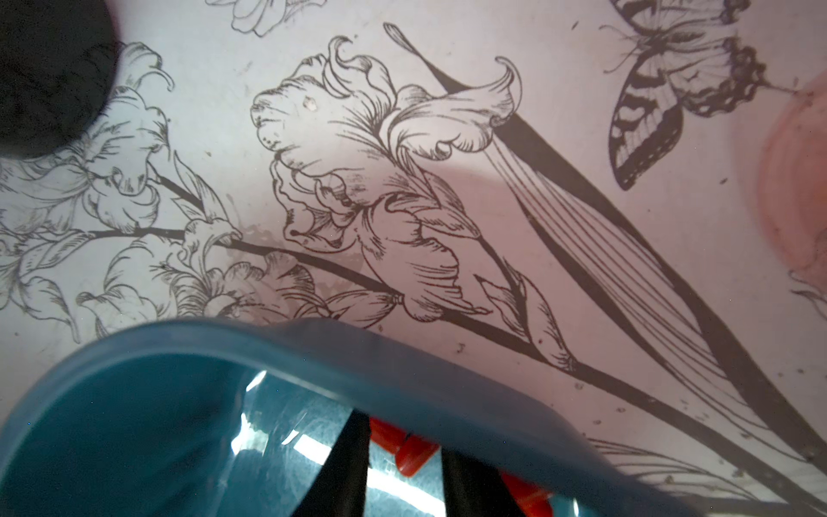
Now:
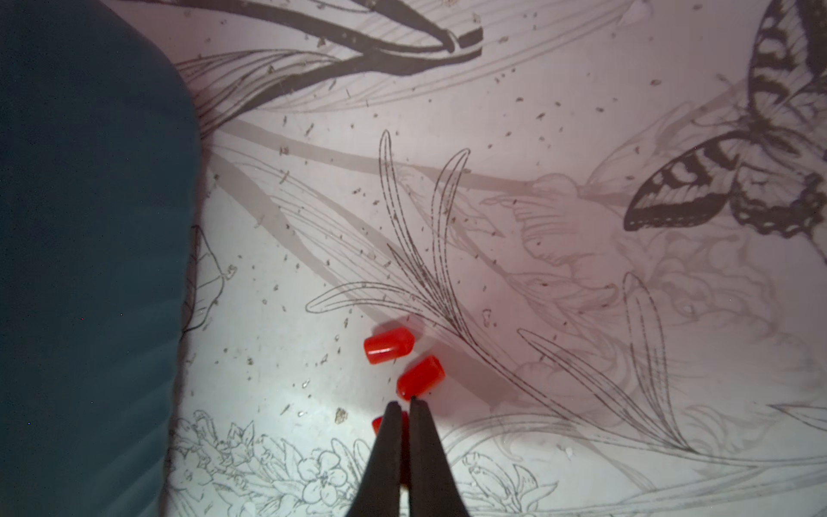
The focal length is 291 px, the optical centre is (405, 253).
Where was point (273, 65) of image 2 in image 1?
[673, 476]
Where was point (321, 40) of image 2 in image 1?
[739, 471]
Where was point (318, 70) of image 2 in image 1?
[729, 501]
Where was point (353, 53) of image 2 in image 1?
[777, 499]
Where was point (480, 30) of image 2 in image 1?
out of view
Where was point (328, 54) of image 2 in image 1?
[745, 488]
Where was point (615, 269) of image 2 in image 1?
out of view
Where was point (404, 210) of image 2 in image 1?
out of view
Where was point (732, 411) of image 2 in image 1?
out of view
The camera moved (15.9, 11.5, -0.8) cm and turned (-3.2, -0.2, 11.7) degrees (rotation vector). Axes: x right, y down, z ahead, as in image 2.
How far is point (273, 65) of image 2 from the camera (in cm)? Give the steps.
Match in image 1: (673, 476)
Lens distortion: small, but non-square pixels can throw off triangulation
Estimated depth ≈ 11.3 cm
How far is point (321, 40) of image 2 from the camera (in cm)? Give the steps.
Match in image 1: (739, 471)
Lens distortion: small, but non-square pixels can throw off triangulation
Estimated depth ≈ 11.1 cm
